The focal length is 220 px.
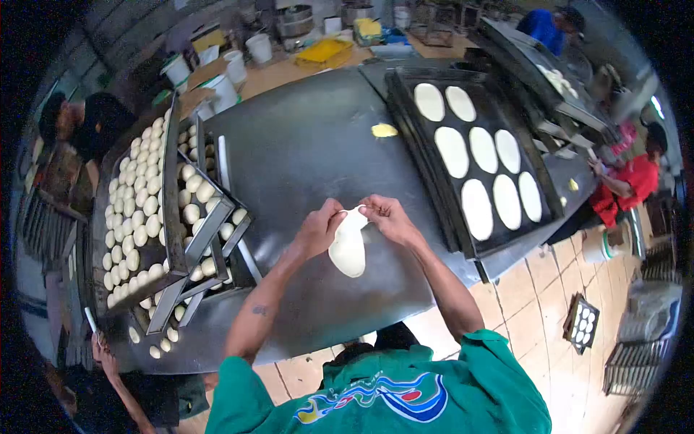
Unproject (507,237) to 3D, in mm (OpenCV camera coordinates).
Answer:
(435, 33, 506)

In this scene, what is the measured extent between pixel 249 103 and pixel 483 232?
1042mm

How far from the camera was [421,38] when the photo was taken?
1994 mm

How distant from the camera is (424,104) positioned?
22.88 inches

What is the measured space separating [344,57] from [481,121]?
197.3 cm

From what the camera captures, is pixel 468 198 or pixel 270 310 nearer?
pixel 270 310

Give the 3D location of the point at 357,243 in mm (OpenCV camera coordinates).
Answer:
(16, 47, 567)

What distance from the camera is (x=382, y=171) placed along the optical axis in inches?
25.38

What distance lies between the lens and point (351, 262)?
0.554m

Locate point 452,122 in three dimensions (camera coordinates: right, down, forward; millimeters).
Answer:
(311, -312, 576)

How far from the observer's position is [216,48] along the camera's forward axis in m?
1.546

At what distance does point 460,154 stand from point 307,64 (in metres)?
2.111

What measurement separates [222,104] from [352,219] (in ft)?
4.368

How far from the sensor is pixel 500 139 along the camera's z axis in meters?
0.566

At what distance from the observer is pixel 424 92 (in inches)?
23.23

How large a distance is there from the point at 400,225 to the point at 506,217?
349 millimetres

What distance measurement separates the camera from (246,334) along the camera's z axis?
0.331 m

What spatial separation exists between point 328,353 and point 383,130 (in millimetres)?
1258

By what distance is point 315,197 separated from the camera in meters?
0.632
